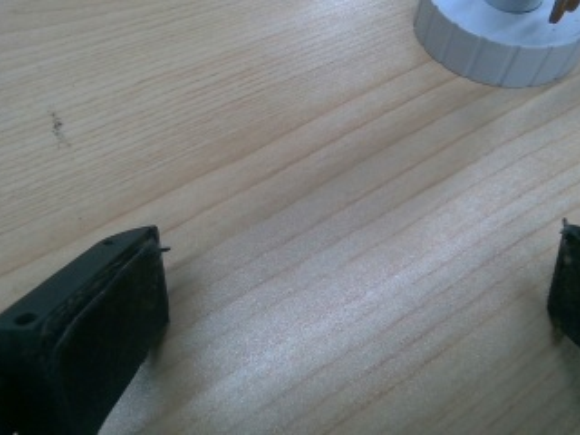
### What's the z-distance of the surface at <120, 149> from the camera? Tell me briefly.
Roughly 12.0cm from the viewpoint.

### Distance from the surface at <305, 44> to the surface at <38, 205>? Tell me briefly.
The distance is about 9.7cm.

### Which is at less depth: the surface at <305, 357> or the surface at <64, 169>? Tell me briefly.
Looks like the surface at <305, 357>.

